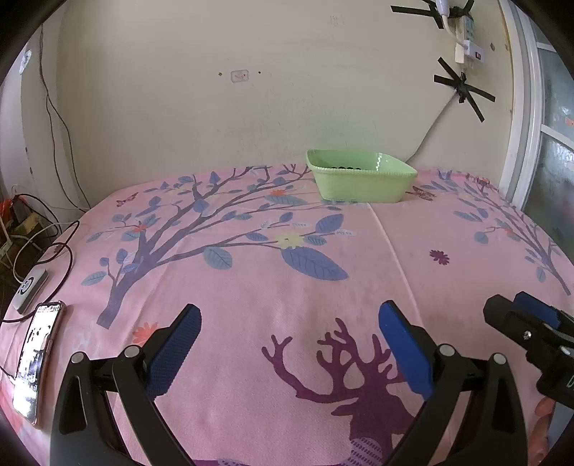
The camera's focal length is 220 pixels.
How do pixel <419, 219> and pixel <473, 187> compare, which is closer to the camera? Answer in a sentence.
Pixel <419, 219> is nearer the lens.

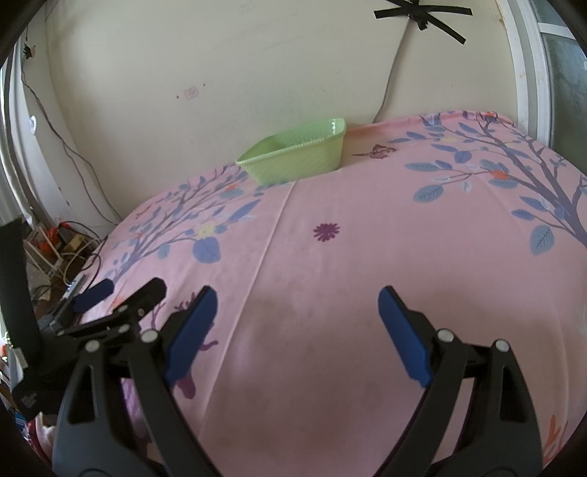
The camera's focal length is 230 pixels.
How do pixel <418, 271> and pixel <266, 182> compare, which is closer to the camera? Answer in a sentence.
Pixel <418, 271> is nearer the lens.

